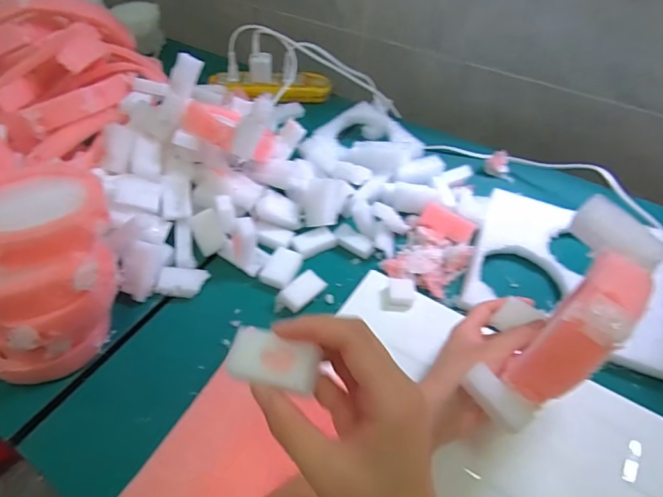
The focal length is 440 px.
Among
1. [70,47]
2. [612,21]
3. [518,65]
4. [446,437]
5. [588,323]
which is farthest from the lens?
[518,65]

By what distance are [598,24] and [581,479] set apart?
551 millimetres

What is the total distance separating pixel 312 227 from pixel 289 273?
6.3 centimetres

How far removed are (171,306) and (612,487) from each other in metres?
0.381

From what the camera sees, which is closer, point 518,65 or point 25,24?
point 25,24

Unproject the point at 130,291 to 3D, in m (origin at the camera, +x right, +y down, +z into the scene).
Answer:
(-0.190, 0.040, 0.405)

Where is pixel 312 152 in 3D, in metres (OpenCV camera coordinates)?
(-0.025, -0.117, 0.540)

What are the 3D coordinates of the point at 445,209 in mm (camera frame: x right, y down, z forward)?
(122, -43, 494)

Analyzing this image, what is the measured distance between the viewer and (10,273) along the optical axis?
0.961 ft

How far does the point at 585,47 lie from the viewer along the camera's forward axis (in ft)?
2.047

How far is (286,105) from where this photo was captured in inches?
24.99

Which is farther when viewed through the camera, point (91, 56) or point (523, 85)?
point (523, 85)

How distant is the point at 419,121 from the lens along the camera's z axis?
0.787 metres

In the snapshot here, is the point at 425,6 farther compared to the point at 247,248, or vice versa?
the point at 425,6

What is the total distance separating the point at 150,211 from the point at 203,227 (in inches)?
2.15

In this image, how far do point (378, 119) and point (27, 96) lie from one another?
427 mm

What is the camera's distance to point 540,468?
352mm

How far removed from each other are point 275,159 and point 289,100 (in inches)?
7.63

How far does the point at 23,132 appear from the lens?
479 mm

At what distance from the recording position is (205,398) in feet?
1.094

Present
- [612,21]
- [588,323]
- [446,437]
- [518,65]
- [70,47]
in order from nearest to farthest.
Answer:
1. [588,323]
2. [446,437]
3. [70,47]
4. [612,21]
5. [518,65]

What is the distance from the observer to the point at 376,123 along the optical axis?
60.7 cm

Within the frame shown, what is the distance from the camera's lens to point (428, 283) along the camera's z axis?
446 mm
